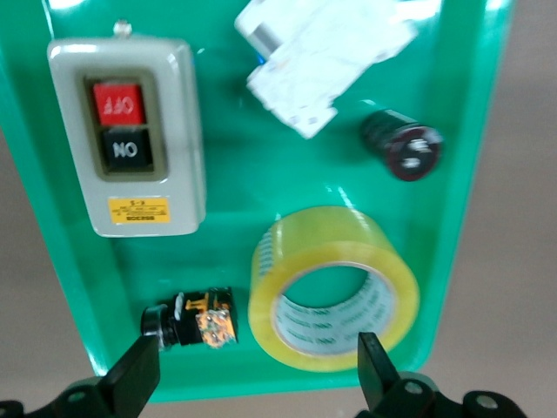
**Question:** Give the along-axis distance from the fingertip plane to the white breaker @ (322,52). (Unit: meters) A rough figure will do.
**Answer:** 0.01 meters.

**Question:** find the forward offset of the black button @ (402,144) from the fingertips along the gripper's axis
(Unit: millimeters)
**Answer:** 16 millimeters.

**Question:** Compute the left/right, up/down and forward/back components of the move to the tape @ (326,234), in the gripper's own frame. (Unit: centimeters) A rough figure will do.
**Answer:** 4 centimeters to the right, then 4 centimeters up, then 5 centimeters forward.

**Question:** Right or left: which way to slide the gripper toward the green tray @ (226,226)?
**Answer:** Left.

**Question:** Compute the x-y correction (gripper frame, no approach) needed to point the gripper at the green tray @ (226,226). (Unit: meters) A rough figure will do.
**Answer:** 0.03 meters to the left, then 0.05 meters up.

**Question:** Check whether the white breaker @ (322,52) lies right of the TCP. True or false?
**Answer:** True.

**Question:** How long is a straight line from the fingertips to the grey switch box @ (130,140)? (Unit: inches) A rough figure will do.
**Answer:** 4 inches.

